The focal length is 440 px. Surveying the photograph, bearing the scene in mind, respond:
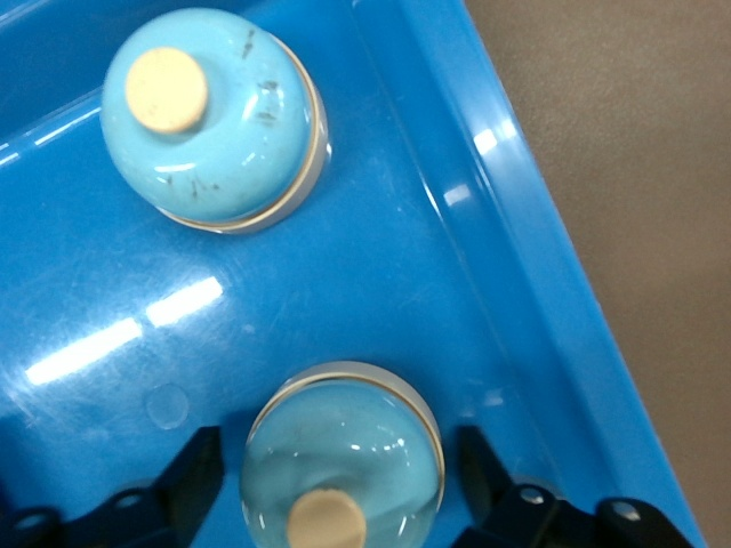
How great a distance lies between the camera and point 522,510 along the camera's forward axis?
0.10 meters

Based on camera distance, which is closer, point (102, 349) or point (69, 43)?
point (69, 43)

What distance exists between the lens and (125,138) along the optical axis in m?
0.11

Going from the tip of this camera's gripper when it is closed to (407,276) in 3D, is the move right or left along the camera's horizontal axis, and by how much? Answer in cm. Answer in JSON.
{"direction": "right", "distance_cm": 2.4}

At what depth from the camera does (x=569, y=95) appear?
0.14 metres

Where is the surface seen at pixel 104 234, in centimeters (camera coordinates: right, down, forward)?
(-9.2, -1.4, 15.3)

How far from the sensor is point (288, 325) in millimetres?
150

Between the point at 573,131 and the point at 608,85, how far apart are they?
0.02 m

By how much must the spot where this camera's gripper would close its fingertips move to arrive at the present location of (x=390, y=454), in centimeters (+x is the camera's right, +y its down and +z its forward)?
(1.7, -1.3, -4.8)

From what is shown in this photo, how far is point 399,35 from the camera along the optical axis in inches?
4.84

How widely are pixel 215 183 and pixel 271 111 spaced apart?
2.4 cm

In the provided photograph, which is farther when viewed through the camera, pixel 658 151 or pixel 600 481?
pixel 658 151

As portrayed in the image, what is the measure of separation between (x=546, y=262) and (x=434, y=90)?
0.178ft

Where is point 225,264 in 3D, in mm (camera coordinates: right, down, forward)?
(-49, -4, 151)

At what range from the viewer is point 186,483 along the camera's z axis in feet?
0.40

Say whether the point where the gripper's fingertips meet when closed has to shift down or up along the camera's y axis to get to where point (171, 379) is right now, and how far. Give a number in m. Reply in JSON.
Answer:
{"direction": "up", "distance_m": 0.023}

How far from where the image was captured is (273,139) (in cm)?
11.5

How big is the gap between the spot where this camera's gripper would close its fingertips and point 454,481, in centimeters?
4.4

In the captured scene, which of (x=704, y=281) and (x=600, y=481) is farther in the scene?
(x=704, y=281)

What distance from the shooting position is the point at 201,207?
0.392ft

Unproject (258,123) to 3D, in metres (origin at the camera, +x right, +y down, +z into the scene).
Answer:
(-0.028, -0.039, 0.112)

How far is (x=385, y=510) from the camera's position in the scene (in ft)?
0.37

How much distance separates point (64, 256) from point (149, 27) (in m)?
0.09

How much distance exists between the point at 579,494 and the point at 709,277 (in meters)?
0.08

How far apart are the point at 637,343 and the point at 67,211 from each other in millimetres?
200
